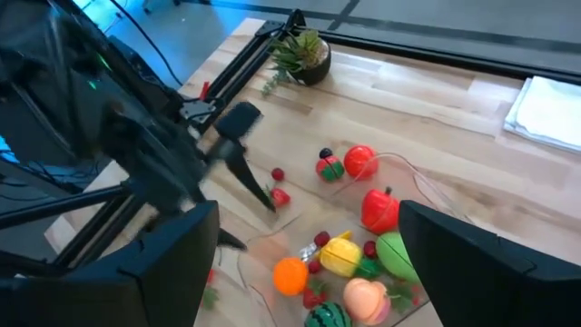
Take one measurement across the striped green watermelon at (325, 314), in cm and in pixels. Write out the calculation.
Actual size ≈ 4.6 cm
Edge pixels: (309, 314), (347, 314)
Size in pixels = 347 − 309 = 38 px
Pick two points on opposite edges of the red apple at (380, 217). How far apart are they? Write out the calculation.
Actual size ≈ 6.0 cm
Edge pixels: (380, 191), (380, 233)
Size in pixels = 233 − 191 = 42 px
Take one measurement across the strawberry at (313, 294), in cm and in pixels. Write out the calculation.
Actual size ≈ 3.1 cm
Edge pixels: (303, 294), (326, 294)
Size in pixels = 326 − 303 = 23 px
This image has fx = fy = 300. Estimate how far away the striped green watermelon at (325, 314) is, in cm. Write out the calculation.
Depth = focal length × actual size ÷ size in pixels = 300 × 4.6 ÷ 38 = 36.3 cm
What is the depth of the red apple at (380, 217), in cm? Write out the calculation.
Depth = focal length × actual size ÷ size in pixels = 300 × 6.0 ÷ 42 = 42.9 cm
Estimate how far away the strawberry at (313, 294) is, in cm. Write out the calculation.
Depth = focal length × actual size ÷ size in pixels = 300 × 3.1 ÷ 23 = 40.4 cm
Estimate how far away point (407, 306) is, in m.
0.357
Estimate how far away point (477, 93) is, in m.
0.511
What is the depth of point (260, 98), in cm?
67.3
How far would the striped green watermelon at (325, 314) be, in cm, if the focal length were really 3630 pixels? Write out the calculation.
Depth = focal length × actual size ÷ size in pixels = 3630 × 4.6 ÷ 38 = 439.4 cm
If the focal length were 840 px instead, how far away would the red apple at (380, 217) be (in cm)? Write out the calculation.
Depth = focal length × actual size ÷ size in pixels = 840 × 6.0 ÷ 42 = 120.0 cm
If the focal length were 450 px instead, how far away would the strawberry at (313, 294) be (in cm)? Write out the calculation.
Depth = focal length × actual size ÷ size in pixels = 450 × 3.1 ÷ 23 = 60.7 cm
